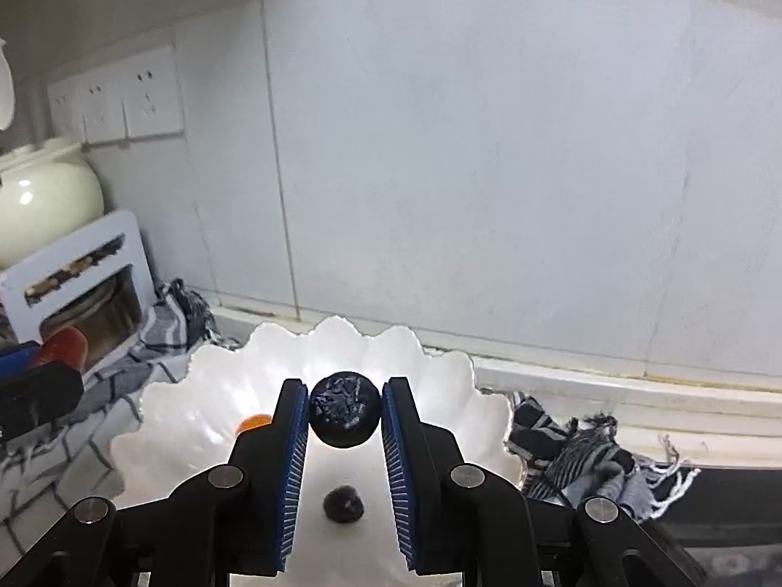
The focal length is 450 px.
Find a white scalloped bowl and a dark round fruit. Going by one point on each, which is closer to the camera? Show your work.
White scalloped bowl: pixel (347, 579), depth ≈ 23.7 cm
Dark round fruit: pixel (343, 401), depth ≈ 11.7 cm
Depths: 11.7 < 23.7
Closer: dark round fruit
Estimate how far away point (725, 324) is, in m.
0.269
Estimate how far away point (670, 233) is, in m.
0.268
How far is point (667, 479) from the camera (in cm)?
25.6
